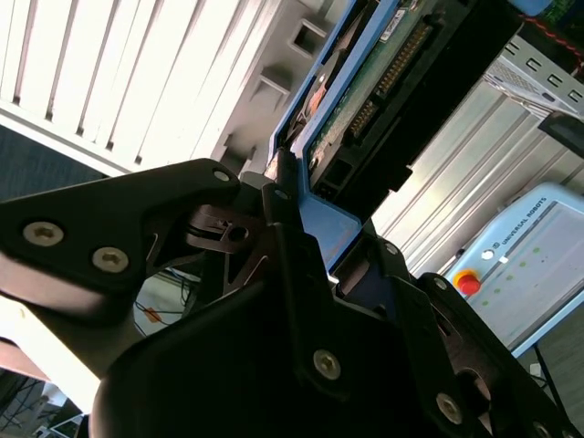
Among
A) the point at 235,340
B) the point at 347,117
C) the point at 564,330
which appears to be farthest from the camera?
the point at 564,330

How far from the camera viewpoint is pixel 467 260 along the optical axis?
50.9 cm

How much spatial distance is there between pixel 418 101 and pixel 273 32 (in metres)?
0.335

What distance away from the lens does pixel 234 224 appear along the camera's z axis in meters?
0.108

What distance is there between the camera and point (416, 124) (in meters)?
0.118

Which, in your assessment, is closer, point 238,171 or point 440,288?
point 440,288

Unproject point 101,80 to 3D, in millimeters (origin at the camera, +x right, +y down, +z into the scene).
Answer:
(-229, -165, 434)

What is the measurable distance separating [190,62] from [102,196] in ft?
1.275

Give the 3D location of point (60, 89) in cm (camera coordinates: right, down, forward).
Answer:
(-28.3, -15.6, 44.0)

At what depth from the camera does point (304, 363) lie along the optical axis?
64 mm

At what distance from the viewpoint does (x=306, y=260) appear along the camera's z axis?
0.292ft

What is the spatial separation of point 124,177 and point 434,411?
8.7 centimetres

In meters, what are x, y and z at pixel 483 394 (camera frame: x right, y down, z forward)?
(0.052, 0.048, 0.096)

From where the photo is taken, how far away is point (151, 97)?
442 mm

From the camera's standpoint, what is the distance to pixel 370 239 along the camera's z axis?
131mm

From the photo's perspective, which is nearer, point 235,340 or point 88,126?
point 235,340

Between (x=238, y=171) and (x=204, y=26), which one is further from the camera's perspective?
(x=238, y=171)

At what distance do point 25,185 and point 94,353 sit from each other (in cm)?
172.9

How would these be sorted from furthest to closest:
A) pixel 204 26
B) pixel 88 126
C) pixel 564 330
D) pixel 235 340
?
pixel 564 330
pixel 88 126
pixel 204 26
pixel 235 340

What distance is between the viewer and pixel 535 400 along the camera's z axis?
0.090 m

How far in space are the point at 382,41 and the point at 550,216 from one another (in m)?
0.477

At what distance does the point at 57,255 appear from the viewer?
0.215ft

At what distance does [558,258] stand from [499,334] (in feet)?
0.541
